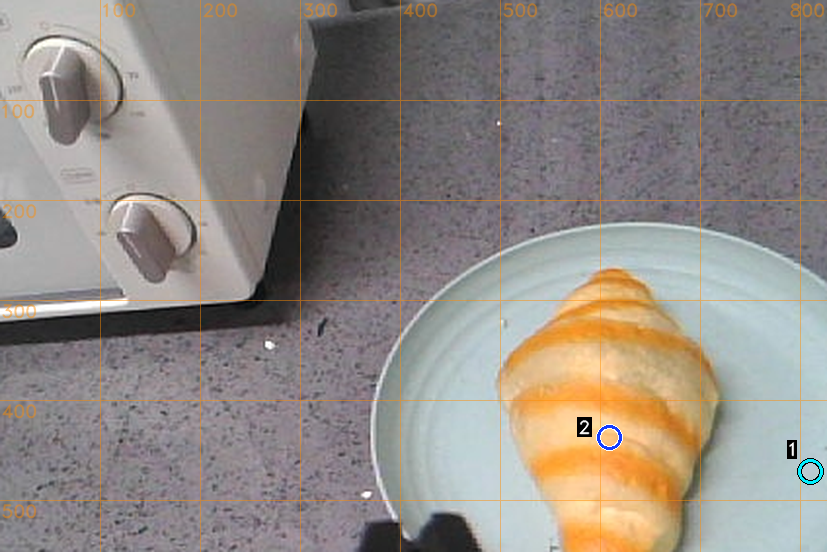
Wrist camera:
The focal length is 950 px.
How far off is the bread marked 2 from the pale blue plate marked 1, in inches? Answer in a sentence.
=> They're about 3.2 inches apart.
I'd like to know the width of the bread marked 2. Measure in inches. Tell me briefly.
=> Approximately 3.0 inches.
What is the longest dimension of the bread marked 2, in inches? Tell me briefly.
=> 4.4 inches end to end.
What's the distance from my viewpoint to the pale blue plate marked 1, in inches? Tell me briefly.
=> Maybe 14.2 inches.
